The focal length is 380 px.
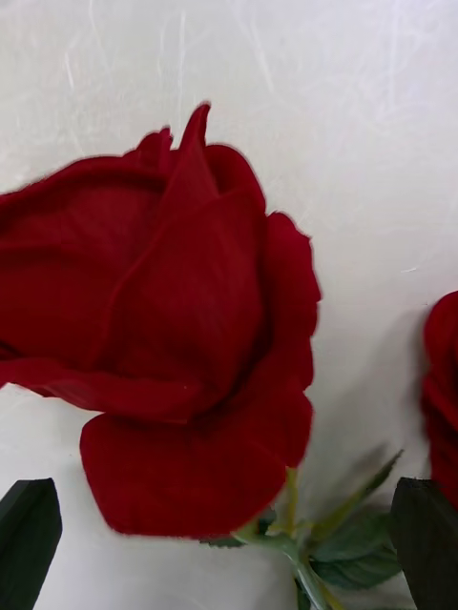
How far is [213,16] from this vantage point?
4.35 inches

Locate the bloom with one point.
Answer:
(172, 334)

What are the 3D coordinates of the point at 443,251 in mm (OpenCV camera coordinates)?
(80, -20, 137)

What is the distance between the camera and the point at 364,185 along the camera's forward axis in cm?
12.7

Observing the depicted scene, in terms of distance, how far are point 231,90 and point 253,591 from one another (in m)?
0.179

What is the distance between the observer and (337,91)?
0.121 meters

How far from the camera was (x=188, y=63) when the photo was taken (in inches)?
4.38

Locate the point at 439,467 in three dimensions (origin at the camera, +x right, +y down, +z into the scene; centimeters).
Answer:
(8.5, 6.5, 14.8)

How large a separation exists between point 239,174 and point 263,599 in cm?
15.7

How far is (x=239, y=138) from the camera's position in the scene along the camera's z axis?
0.385ft

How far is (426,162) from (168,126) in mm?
90

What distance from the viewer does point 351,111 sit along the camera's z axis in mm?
123

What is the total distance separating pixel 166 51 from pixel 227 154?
0.035 meters

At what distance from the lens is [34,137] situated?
4.19 inches

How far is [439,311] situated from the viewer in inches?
4.99
